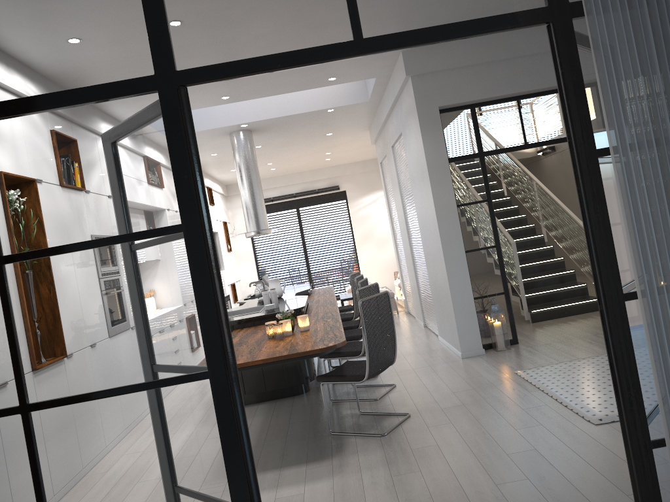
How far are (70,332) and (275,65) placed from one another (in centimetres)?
116

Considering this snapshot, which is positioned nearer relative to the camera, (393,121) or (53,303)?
(53,303)

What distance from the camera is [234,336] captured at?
5.24m

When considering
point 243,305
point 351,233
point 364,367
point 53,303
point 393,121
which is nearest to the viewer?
point 53,303

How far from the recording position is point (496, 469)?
3369mm

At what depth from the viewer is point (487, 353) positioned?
6220 millimetres

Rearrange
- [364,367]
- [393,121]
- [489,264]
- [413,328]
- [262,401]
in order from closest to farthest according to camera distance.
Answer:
[364,367]
[262,401]
[489,264]
[393,121]
[413,328]

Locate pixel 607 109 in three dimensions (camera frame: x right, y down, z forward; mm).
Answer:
(835, -388, 1778)

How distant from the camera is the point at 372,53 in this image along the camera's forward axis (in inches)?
79.5

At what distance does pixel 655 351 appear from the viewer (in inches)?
69.3

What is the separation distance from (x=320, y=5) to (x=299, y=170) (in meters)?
12.2

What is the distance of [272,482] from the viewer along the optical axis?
3785mm

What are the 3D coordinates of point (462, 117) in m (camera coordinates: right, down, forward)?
(1.41, -1.31, 6.43)

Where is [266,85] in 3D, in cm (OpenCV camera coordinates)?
(-77, -170, 656)

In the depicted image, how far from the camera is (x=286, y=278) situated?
1470cm

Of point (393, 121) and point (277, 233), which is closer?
point (393, 121)

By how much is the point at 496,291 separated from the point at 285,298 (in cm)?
255

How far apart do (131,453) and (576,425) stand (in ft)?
9.70

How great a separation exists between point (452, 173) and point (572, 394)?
2830 millimetres

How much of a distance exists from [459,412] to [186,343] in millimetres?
3065

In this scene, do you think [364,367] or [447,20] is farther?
[364,367]

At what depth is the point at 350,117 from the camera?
9.08 m

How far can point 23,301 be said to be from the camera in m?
1.99
